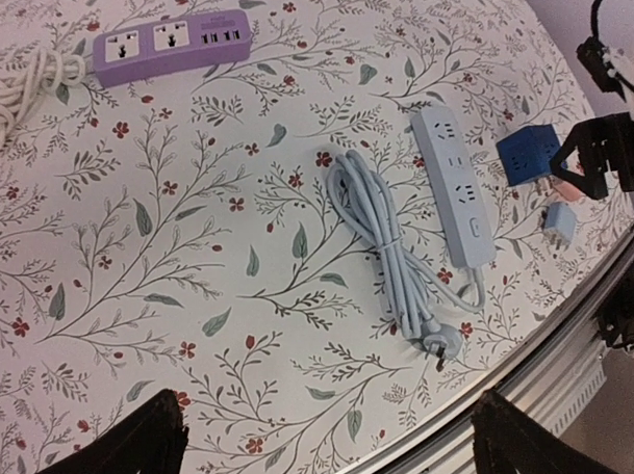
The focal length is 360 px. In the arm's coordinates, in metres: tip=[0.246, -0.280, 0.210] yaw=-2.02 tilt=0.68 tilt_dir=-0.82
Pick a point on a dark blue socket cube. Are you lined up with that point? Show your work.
Dark blue socket cube: pixel (527, 152)
Where the gripper would land, going straight down: (258, 339)
Offset right in the image ≈ 0.285 m
Offset up in the image ≈ 0.193 m
Image right, in the arm's axes = (cos(yaw), sin(yaw)) = (cos(-2.02), sin(-2.02)) = (-0.434, -0.901)
Image up, in the arm's axes = (-sin(yaw), cos(yaw)) = (0.901, -0.434)
Move = offset right × image right + offset up × image up = 0.285 × (-0.434, -0.901) + 0.193 × (0.901, -0.434) = (0.050, -0.341) m
Goal = tip + move = (0.246, -0.280) + (0.050, -0.341) = (0.296, -0.621) m
Distance to move = √(0.050² + (-0.341)²) = 0.345 m
Lined up (within 0.02 m)? 0.345 ≥ 0.02, so no
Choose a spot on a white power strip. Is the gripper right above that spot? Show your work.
White power strip: pixel (455, 185)
Where the gripper would land, going straight down: (258, 339)
Offset right in the image ≈ 0.186 m
Offset up in the image ≈ 0.145 m
Image right, in the arm's axes = (cos(yaw), sin(yaw)) = (cos(-2.02), sin(-2.02)) = (-0.434, -0.901)
Image up, in the arm's axes = (-sin(yaw), cos(yaw)) = (0.901, -0.434)
Move = offset right × image right + offset up × image up = 0.186 × (-0.434, -0.901) + 0.145 × (0.901, -0.434) = (0.050, -0.231) m
Goal = tip + move = (0.246, -0.280) + (0.050, -0.231) = (0.296, -0.511) m
Distance to move = √(0.050² + (-0.231)²) = 0.236 m
Lined up (within 0.02 m)? 0.236 ≥ 0.02, so no
